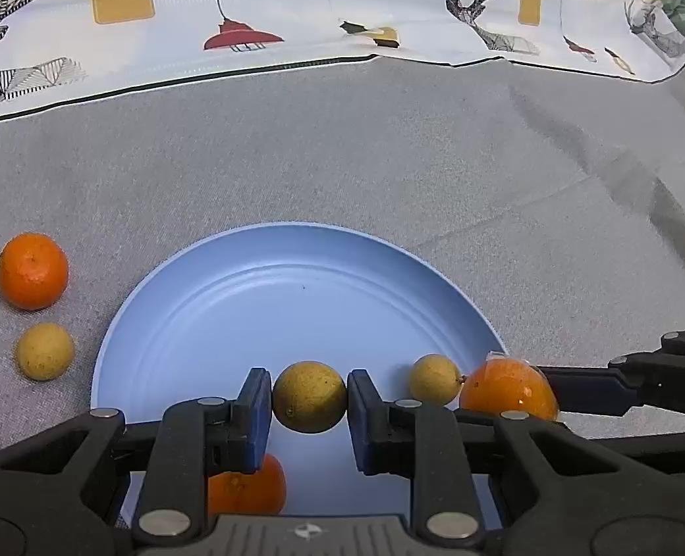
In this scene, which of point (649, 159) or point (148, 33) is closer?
point (148, 33)

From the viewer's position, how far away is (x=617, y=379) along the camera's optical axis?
0.166 m

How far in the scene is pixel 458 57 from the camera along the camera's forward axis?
52.9 cm

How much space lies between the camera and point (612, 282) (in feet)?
1.174

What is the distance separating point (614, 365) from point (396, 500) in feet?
0.375

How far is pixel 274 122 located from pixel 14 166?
195 mm

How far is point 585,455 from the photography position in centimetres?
7.9

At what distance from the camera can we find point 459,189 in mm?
372

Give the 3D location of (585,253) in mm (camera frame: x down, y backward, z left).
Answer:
(-19, -371, -202)

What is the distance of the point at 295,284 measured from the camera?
0.876 ft

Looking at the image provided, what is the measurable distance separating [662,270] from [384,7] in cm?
44.5

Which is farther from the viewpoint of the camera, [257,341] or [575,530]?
[257,341]

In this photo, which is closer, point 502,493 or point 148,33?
point 502,493

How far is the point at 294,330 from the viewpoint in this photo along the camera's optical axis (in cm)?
25.2

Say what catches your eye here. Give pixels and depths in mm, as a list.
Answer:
- small round yellow-brown fruit (309, 397): 142 mm
- gray tablecloth (391, 164): 365 mm
- blue plate (298, 296): 264 mm
- yellow fruit (43, 351): 192 mm

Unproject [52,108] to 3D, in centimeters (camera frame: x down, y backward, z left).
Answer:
(-12.7, -30.7, 21.7)

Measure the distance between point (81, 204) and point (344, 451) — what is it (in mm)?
208

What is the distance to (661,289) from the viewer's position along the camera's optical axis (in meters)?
0.375
